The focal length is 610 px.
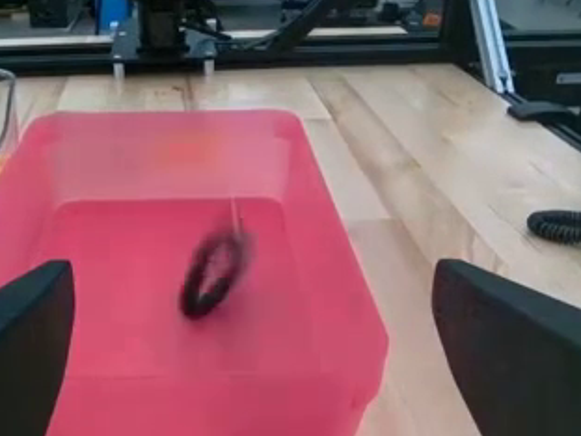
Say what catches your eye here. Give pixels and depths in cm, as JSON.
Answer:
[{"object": "black spring keychain", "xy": [209, 272], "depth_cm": 37.3}]

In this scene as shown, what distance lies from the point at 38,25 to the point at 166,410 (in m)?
2.958

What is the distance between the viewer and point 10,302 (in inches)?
3.21

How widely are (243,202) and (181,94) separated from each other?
0.262 metres

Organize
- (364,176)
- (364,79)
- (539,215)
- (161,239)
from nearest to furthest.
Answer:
(161,239), (539,215), (364,176), (364,79)

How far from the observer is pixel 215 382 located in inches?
8.30

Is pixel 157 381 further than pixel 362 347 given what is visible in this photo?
No

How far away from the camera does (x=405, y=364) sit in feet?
1.067

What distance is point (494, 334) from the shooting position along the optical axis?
0.312ft

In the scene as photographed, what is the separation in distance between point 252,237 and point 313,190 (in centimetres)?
7.8

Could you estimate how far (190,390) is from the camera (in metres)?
0.211

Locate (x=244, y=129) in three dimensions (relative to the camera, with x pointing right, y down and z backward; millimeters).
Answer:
(-34, -64, -435)

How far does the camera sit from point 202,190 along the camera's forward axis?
45.2 cm

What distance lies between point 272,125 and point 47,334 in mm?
358

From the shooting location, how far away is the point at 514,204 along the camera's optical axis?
0.479 m

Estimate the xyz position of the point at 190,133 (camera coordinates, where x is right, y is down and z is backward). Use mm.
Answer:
(-73, -61, -429)

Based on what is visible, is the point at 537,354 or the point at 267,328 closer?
the point at 537,354

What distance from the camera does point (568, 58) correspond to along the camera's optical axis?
822 mm
